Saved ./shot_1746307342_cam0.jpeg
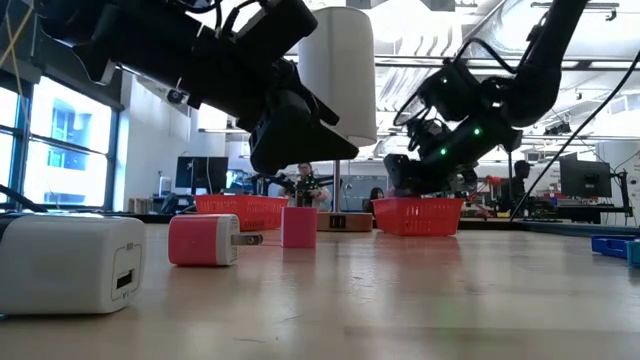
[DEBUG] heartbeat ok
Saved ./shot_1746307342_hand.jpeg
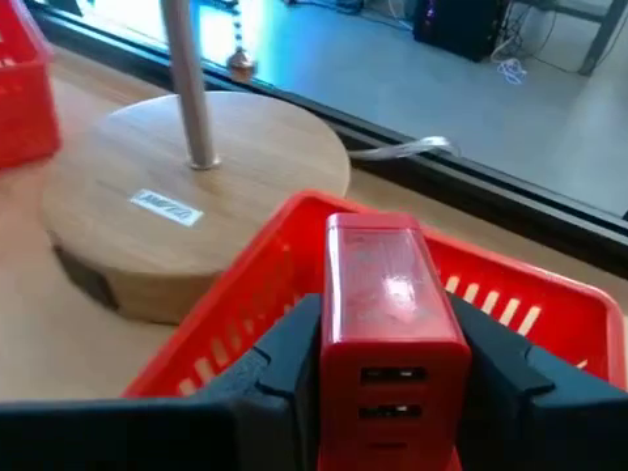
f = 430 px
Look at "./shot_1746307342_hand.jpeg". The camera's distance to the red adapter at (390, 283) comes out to 9 cm.
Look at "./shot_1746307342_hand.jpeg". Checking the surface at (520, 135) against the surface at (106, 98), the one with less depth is the surface at (106, 98).
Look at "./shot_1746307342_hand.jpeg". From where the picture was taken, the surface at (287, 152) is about 21 cm away.
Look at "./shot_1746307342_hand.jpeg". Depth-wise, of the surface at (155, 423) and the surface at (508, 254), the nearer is the surface at (155, 423).
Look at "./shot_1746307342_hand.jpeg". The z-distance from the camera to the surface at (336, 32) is 266 cm.
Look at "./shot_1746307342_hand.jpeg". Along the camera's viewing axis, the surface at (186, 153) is 21 cm out.
